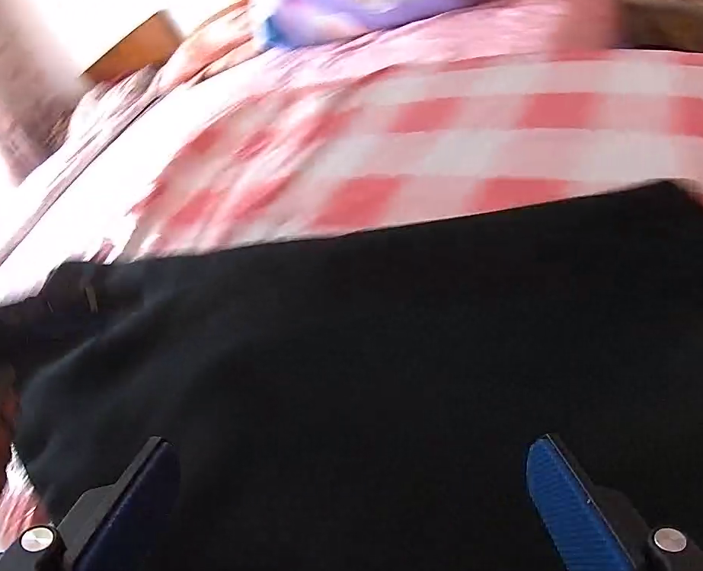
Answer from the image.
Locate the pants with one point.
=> (466,362)
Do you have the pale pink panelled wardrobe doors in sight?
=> Nope
